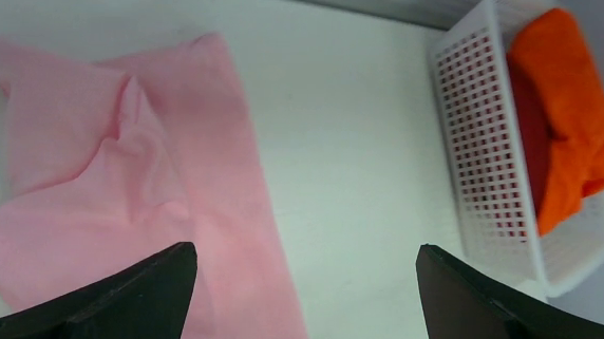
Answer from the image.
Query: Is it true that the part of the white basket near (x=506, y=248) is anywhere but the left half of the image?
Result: yes
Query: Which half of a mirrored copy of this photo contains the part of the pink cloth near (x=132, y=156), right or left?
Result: right
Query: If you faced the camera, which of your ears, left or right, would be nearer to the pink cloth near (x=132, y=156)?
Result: right
